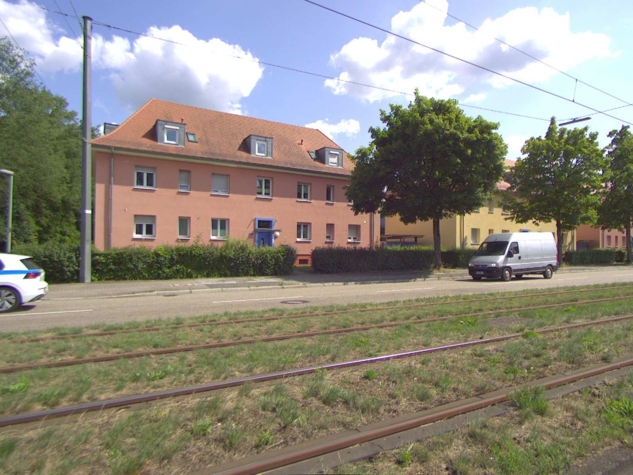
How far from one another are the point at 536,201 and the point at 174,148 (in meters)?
28.0

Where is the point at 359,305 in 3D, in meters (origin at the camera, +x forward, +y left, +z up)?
(7.98, -0.90, -1.35)

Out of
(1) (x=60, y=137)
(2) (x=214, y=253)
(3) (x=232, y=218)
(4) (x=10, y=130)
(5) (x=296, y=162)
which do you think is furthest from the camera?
(1) (x=60, y=137)

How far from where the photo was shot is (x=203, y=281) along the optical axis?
52.9 ft

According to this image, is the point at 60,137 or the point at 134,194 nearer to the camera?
the point at 134,194

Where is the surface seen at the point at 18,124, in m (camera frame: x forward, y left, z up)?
(39.29, 29.03, 10.63)

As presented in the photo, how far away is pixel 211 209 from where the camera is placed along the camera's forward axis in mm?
25790

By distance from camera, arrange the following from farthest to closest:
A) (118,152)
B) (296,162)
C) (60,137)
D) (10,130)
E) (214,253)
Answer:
(60,137), (10,130), (296,162), (118,152), (214,253)

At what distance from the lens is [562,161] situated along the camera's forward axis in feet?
94.9

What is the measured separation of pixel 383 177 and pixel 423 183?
4076 mm

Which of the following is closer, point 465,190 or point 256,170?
point 465,190

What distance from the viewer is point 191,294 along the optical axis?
41.0 ft

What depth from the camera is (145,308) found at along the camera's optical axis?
9384 mm

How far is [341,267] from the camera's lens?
23.1 metres

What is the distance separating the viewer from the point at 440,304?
816 cm

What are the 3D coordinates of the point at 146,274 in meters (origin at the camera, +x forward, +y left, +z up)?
(17.95, 7.69, -1.61)

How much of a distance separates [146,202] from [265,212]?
24.9 feet

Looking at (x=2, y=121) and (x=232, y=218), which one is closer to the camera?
(x=232, y=218)

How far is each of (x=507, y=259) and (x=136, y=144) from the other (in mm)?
21563

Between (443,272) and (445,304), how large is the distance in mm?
14404

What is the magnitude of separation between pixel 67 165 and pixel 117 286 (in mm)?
45519

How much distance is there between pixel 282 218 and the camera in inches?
1112

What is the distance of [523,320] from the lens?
6452 mm
